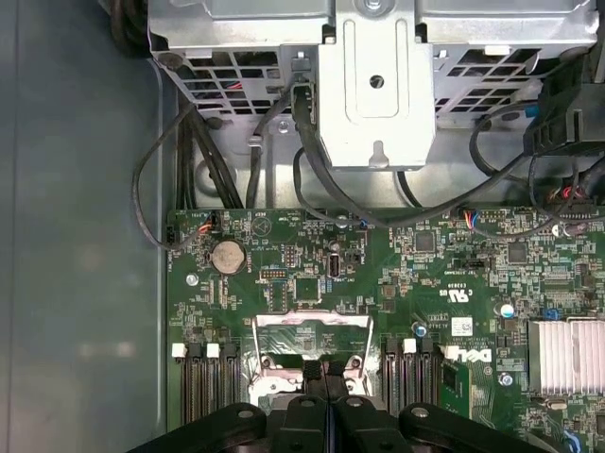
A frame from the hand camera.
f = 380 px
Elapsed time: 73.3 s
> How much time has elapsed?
73.3 s
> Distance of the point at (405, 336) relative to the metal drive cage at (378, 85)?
around 14.9 cm
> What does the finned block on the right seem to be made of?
It seems to be made of silvery metal.
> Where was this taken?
Inside an open computer or server case.
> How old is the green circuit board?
Can't tell from the photo.
